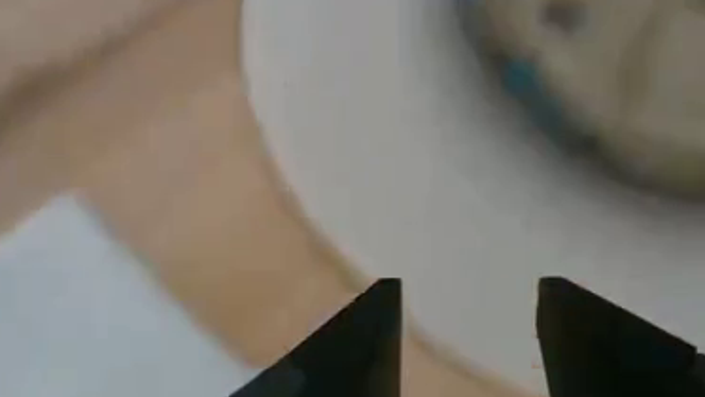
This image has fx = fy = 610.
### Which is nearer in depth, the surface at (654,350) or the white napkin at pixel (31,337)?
The surface at (654,350) sits closer.

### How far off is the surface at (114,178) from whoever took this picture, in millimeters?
The depth is 249 mm.

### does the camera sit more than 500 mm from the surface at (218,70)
No

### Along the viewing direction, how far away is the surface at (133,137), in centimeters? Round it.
The surface at (133,137) sits about 26 cm away.

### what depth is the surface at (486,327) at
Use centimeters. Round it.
Estimated at 23 cm.

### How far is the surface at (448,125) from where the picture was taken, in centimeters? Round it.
About 26 cm.

